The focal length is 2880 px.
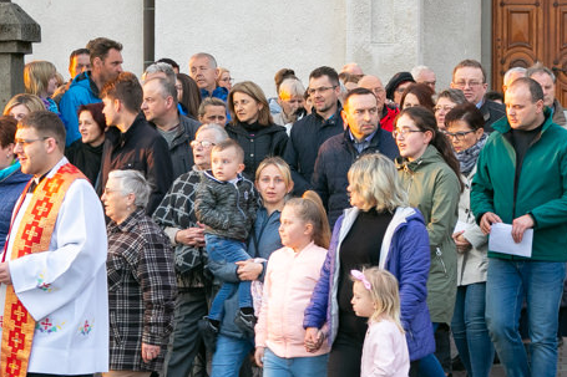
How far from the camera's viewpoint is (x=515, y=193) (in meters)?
16.3

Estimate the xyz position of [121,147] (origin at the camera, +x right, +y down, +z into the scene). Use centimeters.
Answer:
(-98, -25, 1740)

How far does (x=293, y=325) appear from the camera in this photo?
46.4 feet

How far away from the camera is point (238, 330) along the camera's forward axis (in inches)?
589

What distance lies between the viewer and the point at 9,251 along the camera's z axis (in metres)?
12.8

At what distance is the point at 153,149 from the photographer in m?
17.2

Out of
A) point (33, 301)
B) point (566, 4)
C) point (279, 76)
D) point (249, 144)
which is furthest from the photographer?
point (566, 4)

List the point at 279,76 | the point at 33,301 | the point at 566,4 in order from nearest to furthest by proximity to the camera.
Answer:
1. the point at 33,301
2. the point at 279,76
3. the point at 566,4

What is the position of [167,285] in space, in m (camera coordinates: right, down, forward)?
(-0.58, 0.49, 14.41)

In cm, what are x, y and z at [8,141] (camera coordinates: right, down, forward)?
(-150, -26, 1574)

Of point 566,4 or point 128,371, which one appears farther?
point 566,4

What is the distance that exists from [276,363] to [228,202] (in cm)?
167

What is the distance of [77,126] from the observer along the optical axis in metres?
20.5

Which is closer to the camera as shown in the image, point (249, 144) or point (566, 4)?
point (249, 144)

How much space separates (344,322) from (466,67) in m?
6.97

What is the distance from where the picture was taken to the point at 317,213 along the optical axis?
14344mm

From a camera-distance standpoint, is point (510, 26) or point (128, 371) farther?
point (510, 26)

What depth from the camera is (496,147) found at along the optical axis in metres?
16.5

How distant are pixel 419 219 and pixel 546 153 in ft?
7.34

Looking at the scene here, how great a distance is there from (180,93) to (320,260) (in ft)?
22.9

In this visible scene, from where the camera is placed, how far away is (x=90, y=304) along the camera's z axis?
12.6 metres

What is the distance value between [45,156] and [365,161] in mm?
1977

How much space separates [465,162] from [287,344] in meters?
4.22
